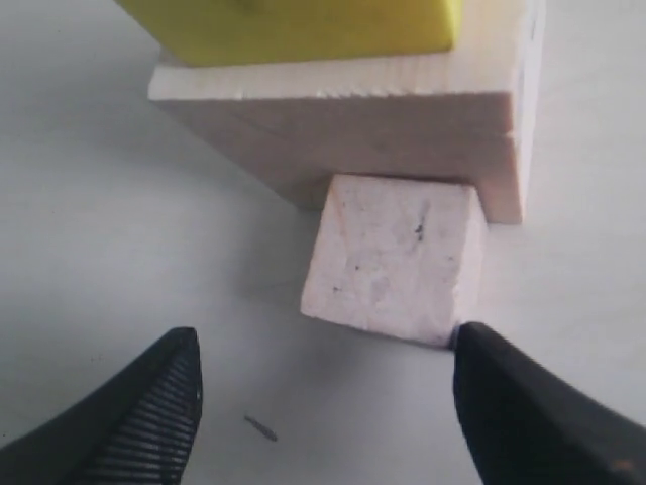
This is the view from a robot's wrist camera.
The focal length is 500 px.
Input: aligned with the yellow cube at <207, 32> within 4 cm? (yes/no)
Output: no
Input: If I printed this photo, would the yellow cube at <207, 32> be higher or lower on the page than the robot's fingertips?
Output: higher
